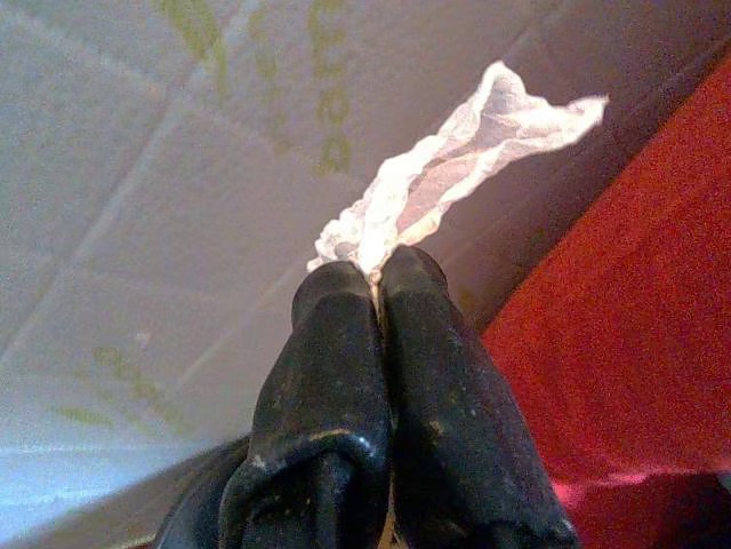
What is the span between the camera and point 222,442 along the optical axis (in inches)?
17.77

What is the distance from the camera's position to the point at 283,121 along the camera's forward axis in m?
0.189

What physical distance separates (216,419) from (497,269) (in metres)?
0.269

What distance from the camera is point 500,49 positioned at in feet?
0.633

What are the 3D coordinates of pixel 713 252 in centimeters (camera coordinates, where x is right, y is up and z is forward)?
(12.8, 0.8, 16.7)

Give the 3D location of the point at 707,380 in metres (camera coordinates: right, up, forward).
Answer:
(0.138, -0.043, 0.184)

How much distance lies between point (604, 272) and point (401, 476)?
19.1cm

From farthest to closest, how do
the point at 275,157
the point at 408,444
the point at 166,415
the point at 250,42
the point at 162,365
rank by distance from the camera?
the point at 166,415, the point at 162,365, the point at 275,157, the point at 250,42, the point at 408,444

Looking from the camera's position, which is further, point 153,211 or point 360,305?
point 153,211

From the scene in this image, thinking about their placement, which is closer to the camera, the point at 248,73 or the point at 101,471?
the point at 248,73

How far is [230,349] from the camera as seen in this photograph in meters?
0.313

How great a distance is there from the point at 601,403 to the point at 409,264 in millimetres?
199

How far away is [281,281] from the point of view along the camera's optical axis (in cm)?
27.1

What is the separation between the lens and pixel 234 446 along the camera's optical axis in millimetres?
474

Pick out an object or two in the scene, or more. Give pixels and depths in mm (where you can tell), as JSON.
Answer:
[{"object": "red cover", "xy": [641, 320], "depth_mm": 200}, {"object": "crumpled white tissue", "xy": [456, 172]}, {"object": "mattress", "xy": [171, 172], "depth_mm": 191}]

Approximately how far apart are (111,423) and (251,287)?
18.5cm

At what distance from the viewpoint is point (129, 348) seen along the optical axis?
278mm

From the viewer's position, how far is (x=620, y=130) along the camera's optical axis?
0.816 feet
